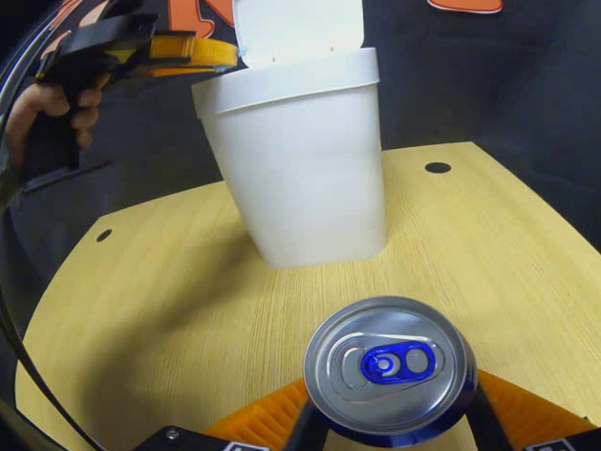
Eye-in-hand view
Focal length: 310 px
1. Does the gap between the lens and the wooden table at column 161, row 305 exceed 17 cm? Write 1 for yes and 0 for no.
1
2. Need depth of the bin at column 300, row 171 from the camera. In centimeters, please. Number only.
32.4
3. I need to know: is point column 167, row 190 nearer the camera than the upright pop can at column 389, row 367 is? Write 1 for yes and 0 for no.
0
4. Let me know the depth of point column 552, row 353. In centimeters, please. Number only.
19.4
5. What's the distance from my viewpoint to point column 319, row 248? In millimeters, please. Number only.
387
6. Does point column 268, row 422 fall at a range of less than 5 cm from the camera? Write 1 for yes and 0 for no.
0
